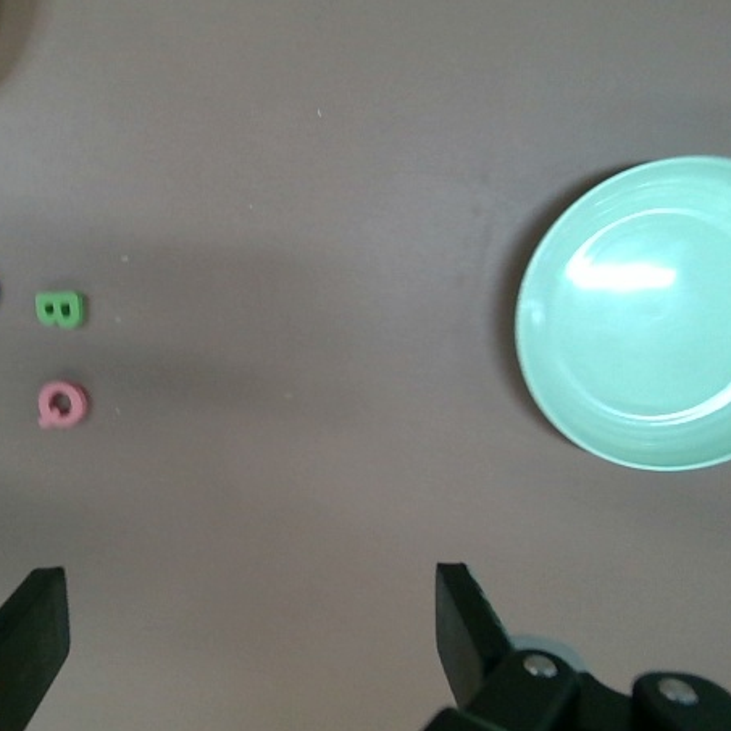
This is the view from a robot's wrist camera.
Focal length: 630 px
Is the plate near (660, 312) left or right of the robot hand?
right
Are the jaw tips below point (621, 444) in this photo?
Yes.
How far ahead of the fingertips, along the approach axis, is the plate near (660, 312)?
The plate near (660, 312) is 247 millimetres ahead.
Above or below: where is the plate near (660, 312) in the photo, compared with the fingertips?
The plate near (660, 312) appears above the fingertips in the photo.
